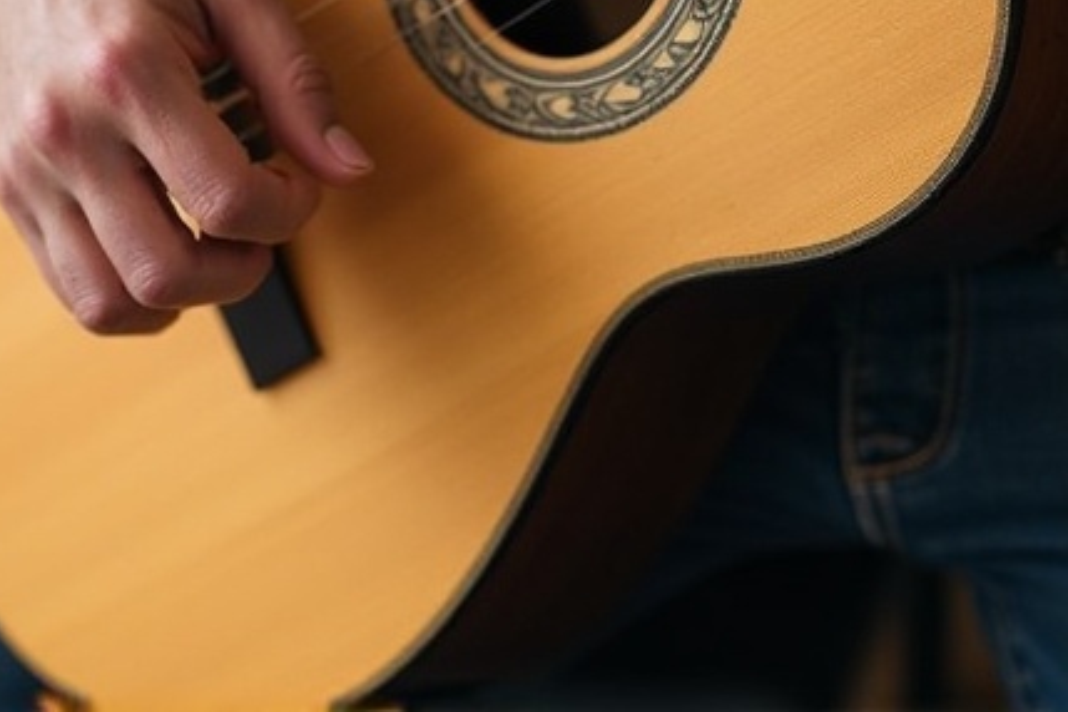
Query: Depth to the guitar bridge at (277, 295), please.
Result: ~88.2 cm
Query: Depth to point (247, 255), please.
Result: ~84.2 cm
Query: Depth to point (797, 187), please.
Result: ~78.5 cm
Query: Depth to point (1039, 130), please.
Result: ~77.2 cm
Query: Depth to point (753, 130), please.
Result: ~79.1 cm
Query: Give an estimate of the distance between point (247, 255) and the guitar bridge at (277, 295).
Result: ~4.4 cm
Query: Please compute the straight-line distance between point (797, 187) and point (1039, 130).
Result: ~6.9 cm
